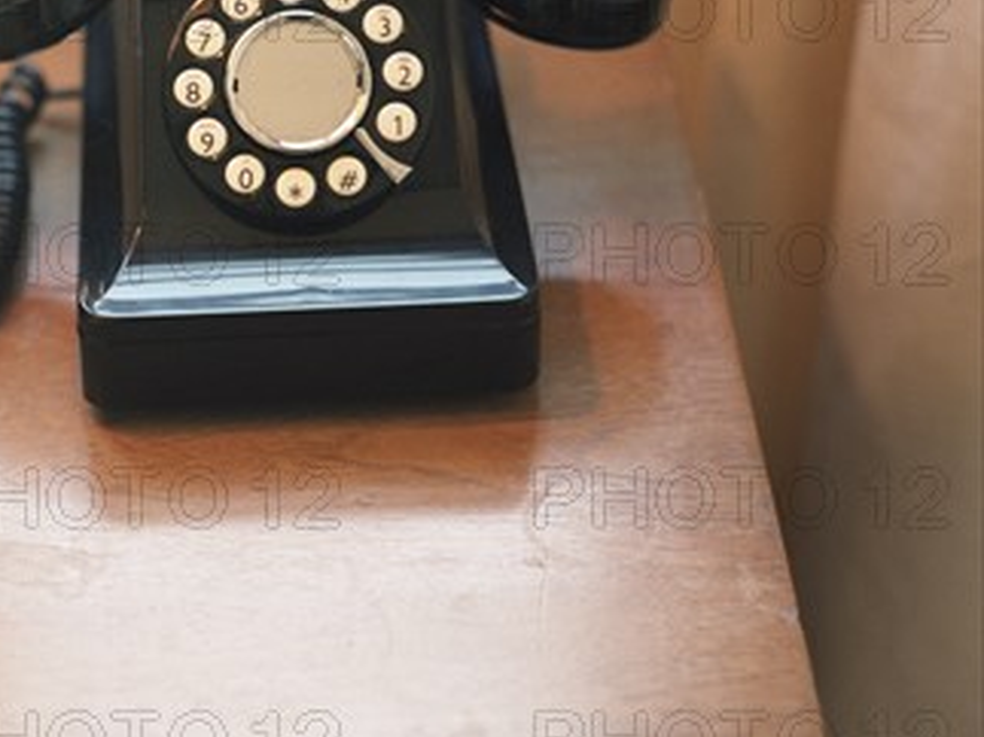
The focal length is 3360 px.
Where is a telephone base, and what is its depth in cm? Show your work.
Pixel: (293, 284)
Edges: (80, 278), (531, 272)
Size in the image = √((531 - 80)² + (278 - 272)²) = 451 px
Real size ≈ 13.1 cm
Distance from the camera = focal length · real size / size in the image = 3360 · 13.1 / 451 = 97.6 cm
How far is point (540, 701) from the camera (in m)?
0.899
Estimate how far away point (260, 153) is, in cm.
98.6
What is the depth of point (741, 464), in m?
0.964
